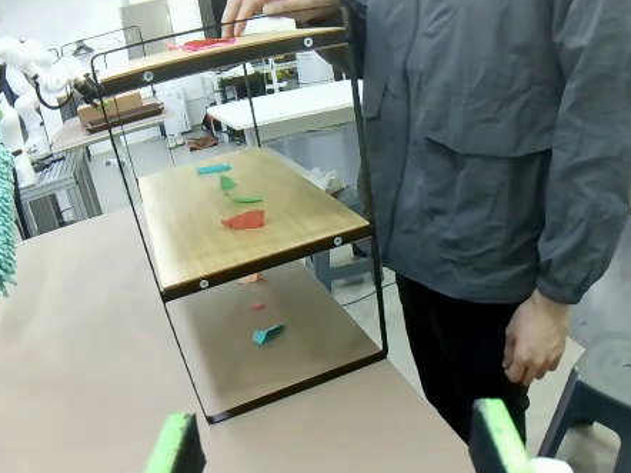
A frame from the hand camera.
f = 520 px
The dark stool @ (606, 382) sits 96 cm from the camera.
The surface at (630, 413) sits 89 cm from the camera.
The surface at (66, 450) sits 47 cm from the camera.
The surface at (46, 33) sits 535 cm from the camera.
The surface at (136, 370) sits 59 cm from the camera.
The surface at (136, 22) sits 593 cm from the camera.
